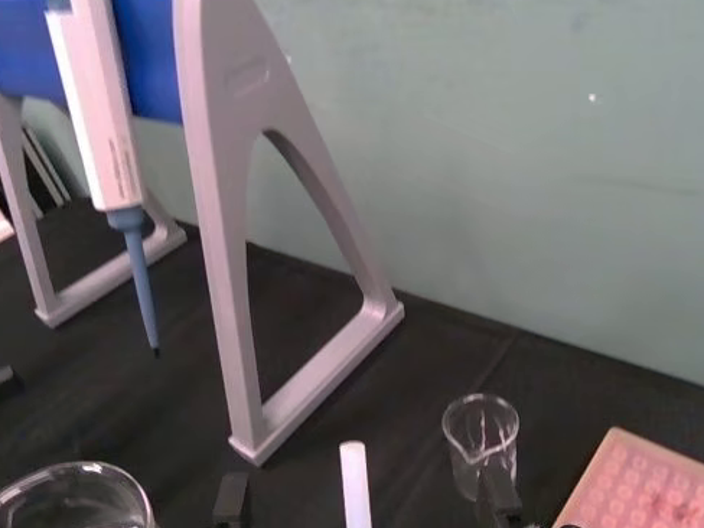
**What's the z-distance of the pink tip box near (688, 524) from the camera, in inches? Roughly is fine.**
9 inches

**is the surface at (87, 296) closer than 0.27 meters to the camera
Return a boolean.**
false

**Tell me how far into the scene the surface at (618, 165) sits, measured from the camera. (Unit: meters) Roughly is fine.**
0.57 meters

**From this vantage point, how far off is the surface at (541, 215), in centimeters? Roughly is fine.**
67 centimeters

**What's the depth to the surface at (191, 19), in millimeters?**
249 millimeters

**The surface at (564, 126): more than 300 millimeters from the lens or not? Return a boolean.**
true

